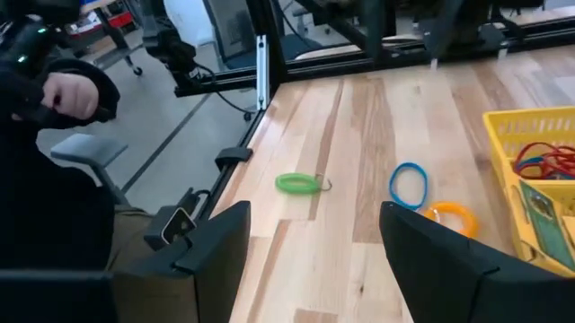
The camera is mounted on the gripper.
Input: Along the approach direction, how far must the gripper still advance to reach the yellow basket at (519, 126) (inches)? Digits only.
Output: 8.2
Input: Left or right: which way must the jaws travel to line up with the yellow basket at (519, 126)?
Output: right
